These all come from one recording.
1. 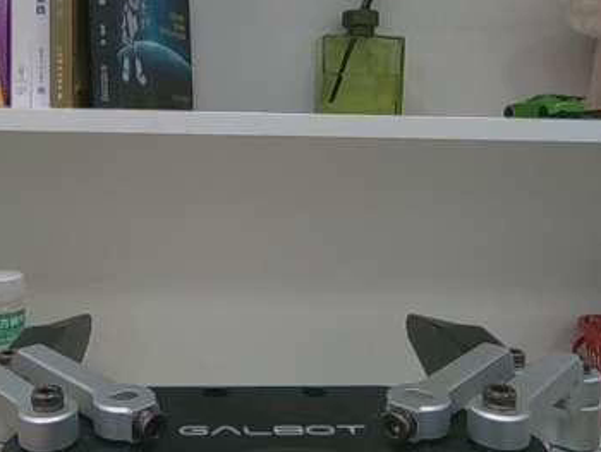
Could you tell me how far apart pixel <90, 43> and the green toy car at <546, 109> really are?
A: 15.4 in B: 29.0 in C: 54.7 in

A: 15.4 in

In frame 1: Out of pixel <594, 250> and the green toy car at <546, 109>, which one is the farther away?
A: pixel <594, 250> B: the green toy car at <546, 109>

A: pixel <594, 250>

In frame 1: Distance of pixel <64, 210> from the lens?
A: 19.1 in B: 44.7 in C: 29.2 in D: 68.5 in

C: 29.2 in

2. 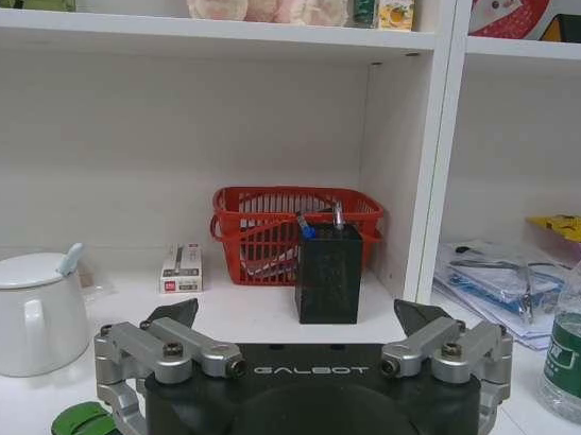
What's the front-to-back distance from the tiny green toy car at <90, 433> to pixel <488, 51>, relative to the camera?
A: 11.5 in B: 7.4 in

B: 7.4 in

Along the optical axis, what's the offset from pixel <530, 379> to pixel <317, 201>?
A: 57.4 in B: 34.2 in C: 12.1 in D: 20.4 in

C: 12.1 in

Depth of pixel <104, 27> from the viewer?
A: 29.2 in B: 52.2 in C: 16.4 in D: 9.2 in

C: 16.4 in

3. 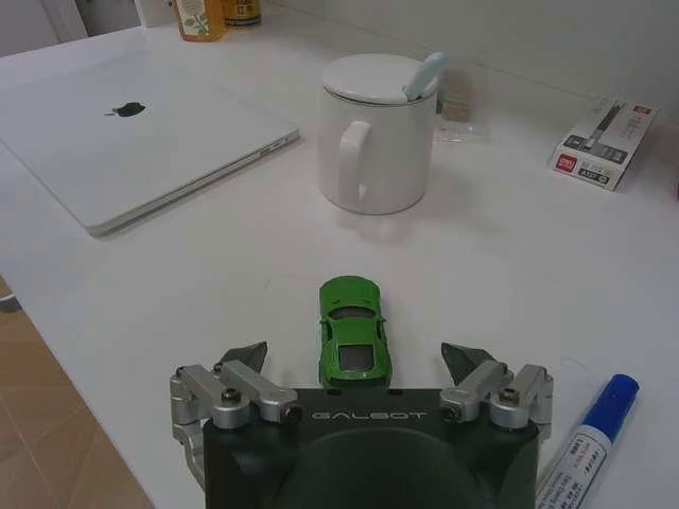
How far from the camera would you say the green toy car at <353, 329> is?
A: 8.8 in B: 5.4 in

A: 8.8 in

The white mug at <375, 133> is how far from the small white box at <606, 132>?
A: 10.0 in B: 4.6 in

A: 10.0 in

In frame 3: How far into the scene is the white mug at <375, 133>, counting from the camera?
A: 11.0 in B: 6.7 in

A: 11.0 in

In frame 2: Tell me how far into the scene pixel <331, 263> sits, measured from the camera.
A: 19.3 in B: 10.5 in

A: 19.3 in

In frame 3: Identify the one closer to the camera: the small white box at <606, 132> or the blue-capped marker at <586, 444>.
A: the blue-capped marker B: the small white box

A: the blue-capped marker

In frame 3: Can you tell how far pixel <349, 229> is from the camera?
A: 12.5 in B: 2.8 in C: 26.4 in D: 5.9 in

A: 12.5 in

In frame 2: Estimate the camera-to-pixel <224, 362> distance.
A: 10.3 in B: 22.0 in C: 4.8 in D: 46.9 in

C: 4.8 in

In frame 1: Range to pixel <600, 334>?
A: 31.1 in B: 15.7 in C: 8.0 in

A: 31.1 in

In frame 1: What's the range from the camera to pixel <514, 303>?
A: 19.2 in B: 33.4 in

B: 33.4 in

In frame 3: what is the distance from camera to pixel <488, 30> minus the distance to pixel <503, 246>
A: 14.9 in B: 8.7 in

B: 8.7 in

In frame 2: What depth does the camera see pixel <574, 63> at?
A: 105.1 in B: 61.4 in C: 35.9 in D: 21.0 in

D: 21.0 in

